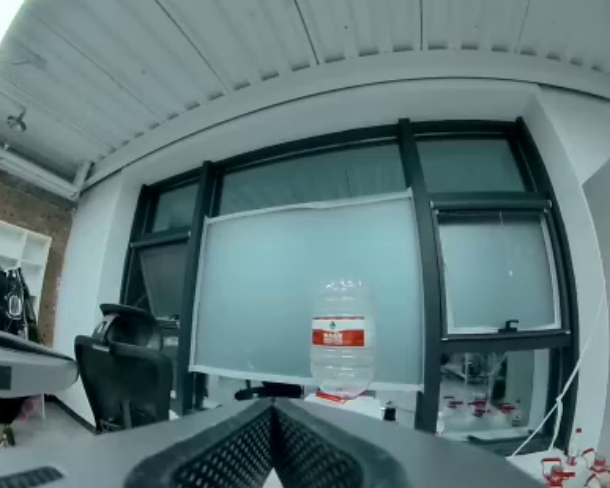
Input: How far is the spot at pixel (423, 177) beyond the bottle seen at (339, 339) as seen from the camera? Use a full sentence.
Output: The depth of the spot at pixel (423, 177) exceeds that of the bottle seen at (339, 339) by 0.71 meters.
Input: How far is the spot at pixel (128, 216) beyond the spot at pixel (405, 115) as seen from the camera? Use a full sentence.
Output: The depth of the spot at pixel (128, 216) exceeds that of the spot at pixel (405, 115) by 0.39 meters.
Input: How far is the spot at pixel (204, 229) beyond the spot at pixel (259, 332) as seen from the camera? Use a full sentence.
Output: The depth of the spot at pixel (204, 229) exceeds that of the spot at pixel (259, 332) by 0.37 meters.
